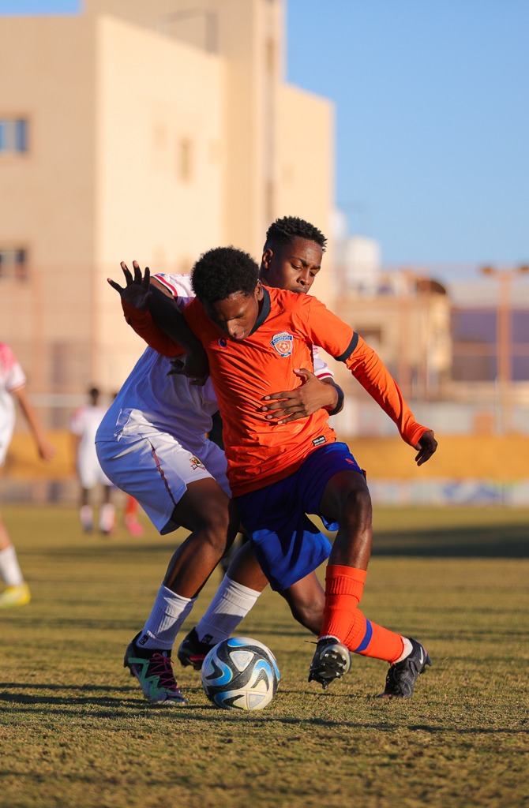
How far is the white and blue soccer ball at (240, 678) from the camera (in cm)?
955.5
